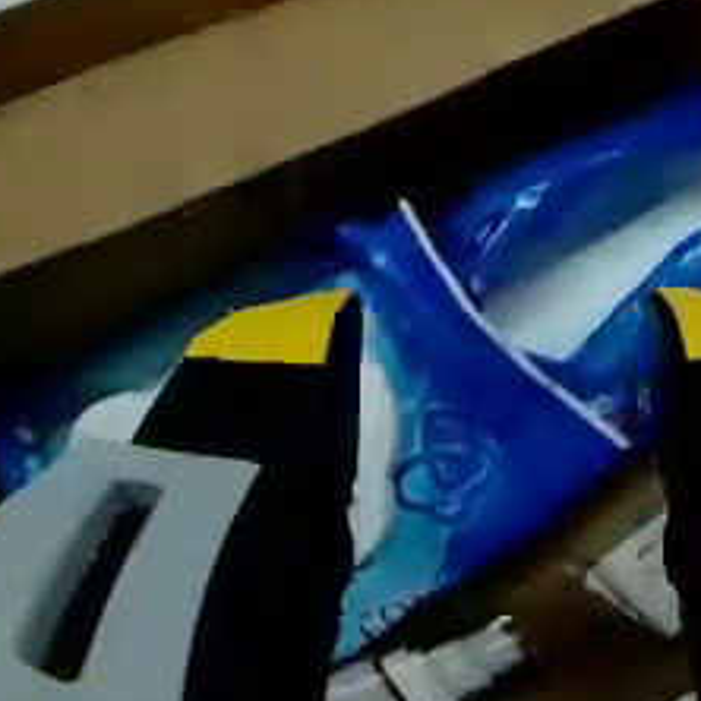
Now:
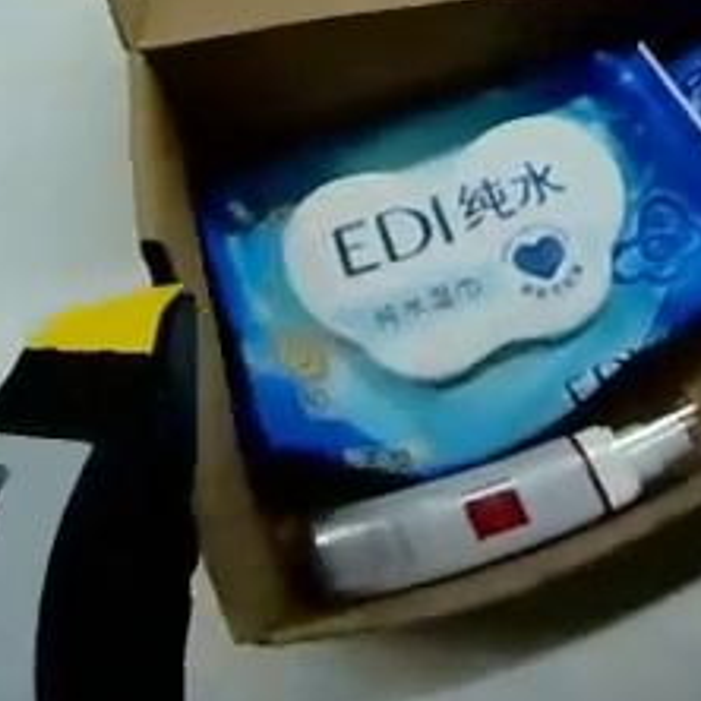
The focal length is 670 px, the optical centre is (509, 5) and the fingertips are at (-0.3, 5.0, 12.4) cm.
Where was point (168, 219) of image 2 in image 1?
out of view
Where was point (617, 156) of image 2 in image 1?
[384, 355]
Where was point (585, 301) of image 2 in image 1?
[365, 533]
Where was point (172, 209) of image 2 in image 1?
out of view
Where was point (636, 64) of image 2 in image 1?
[397, 236]
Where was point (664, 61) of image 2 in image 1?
[439, 218]
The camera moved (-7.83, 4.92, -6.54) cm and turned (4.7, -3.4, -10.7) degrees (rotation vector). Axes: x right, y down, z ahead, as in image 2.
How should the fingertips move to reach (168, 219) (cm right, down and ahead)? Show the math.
Same point in image 1: out of view, so can't triangulate
Depth by eye ≈ 14.1 cm
Right of the camera ≈ -8.2 cm
Down from the camera ≈ 5.2 cm
From the fingertips = (right, down, depth) - fingertips = (-8.2, 5.2, 14.1) - (-0.3, 5.0, 12.4) = (-7.9, 0.2, 1.7) cm
Between the fingers? no
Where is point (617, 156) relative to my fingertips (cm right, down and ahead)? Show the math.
Same point in image 1: (384, 355)
Lens distortion: too large to triangulate
Depth by eye ≈ 21.7 cm
Right of the camera = (x - centre x) × depth / focal length = (617 - 509) × 21.7 / 670 = 3.5 cm
Down from the camera = (y - centre y) × depth / focal length = (156 - 5) × 21.7 / 670 = 4.9 cm
From the fingertips = (right, down, depth) - fingertips = (3.5, 4.9, 21.7) - (-0.3, 5.0, 12.4) = (3.8, -0.1, 9.3) cm
Between the fingers? no
